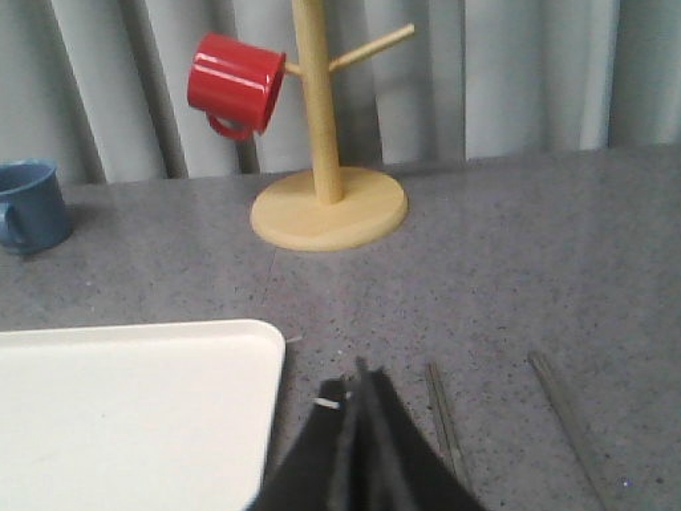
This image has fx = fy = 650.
In camera coordinates, pixel column 231, row 93 has a depth of 0.528 metres.
Pixel column 617, row 341 and pixel column 539, row 8 are 0.350 metres apart.
Between pixel column 332, row 297 and pixel column 562, row 505, the distance is 0.227 metres.
In the real scene, pixel column 231, row 93 and pixel column 661, row 163 are separated by 0.418 metres, point to point.
Measured from the camera, the farther of pixel column 617, row 341 and pixel column 539, row 8 is pixel column 539, row 8.
Pixel column 661, row 163 is farther from the camera than pixel column 332, row 297 by 0.134 metres.
